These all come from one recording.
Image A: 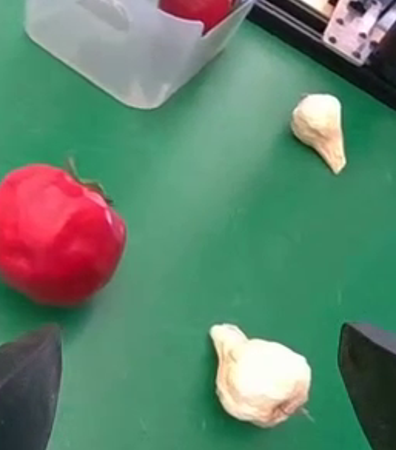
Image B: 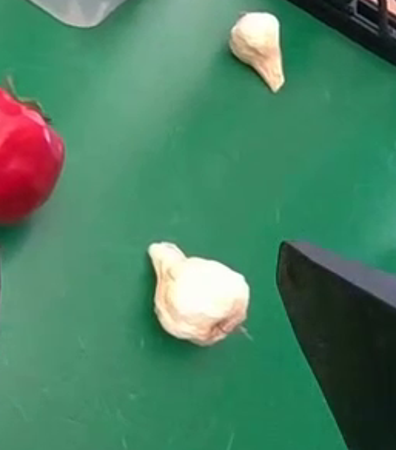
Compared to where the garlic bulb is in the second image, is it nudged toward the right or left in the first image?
right
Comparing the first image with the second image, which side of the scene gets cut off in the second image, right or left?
left
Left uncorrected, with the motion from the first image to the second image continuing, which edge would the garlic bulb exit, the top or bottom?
top
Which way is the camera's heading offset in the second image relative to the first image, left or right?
right
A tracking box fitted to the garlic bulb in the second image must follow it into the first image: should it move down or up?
down
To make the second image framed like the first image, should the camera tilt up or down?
up
